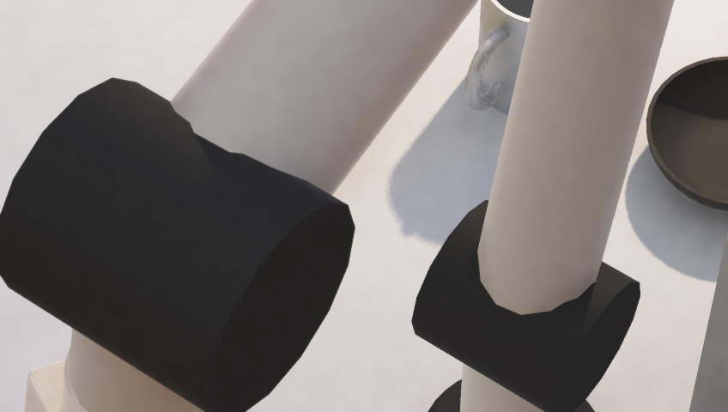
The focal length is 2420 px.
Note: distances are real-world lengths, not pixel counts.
* **the spot at pixel 336,232 / the spot at pixel 479,321 distance:** 1.6 feet
* **camera-to-spot at pixel 493,396 distance:** 4.5 feet
* **depth reading for the spot at pixel 453,313:** 4.4 feet
* **depth reading for the spot at pixel 14,214:** 2.8 feet
* **Distance (the spot at pixel 493,396, the spot at pixel 470,328):** 0.2 feet
* **distance the spot at pixel 185,400 to the spot at pixel 453,313:** 1.5 feet
* **the spot at pixel 336,232 depth estimate:** 2.8 feet
* **measured depth of the spot at pixel 185,400:** 2.9 feet
